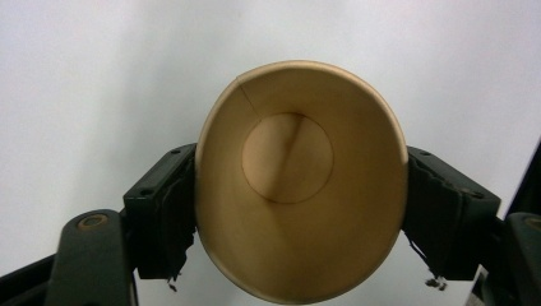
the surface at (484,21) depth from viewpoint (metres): 0.177
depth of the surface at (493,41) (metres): 0.178
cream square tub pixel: can't see any cream square tub
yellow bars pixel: can't see any yellow bars
